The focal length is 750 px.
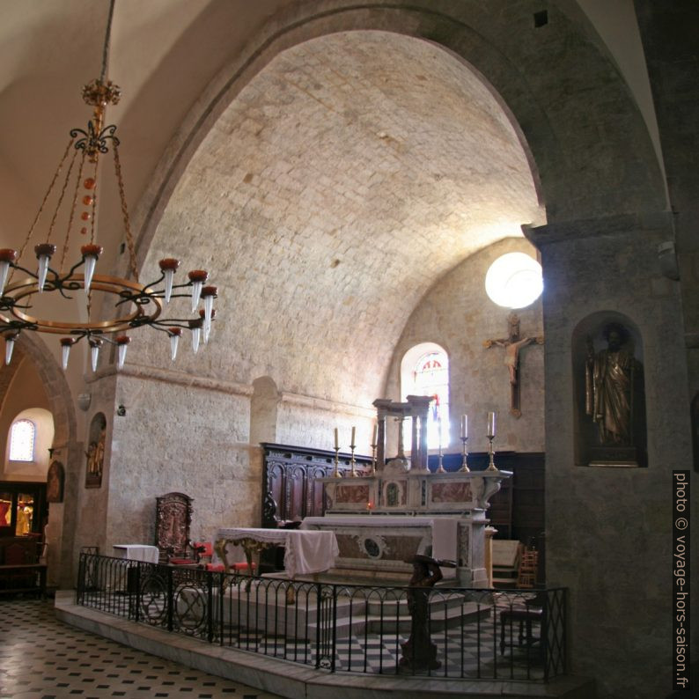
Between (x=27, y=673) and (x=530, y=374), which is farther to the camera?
(x=530, y=374)

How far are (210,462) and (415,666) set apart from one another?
27.2ft

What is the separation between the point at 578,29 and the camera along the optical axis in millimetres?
6781

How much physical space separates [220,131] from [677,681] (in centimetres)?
1015

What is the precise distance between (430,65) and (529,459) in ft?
26.8

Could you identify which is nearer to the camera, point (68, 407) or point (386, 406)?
point (386, 406)

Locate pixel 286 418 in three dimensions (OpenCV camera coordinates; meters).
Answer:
(-1.30, 1.43, 15.51)

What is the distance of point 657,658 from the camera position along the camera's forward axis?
5953 mm

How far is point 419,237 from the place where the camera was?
630 inches

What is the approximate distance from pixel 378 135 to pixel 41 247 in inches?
294

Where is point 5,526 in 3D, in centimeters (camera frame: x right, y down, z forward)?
(-835, 429, 1817)

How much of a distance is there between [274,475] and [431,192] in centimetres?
643

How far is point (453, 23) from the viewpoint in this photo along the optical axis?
8.04 meters

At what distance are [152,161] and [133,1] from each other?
2846mm

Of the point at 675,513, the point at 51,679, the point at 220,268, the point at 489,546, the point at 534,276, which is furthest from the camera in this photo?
the point at 534,276

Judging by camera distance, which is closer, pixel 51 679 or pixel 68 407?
pixel 51 679

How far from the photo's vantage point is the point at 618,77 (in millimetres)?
6609

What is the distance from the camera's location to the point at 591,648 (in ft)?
20.3

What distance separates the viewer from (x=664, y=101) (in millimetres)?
4773

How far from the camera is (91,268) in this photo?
22.5 feet

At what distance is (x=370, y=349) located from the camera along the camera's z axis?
687 inches

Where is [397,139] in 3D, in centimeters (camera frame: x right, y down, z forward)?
(83, -362, 1291)

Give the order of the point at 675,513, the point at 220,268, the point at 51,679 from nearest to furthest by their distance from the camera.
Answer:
1. the point at 675,513
2. the point at 51,679
3. the point at 220,268
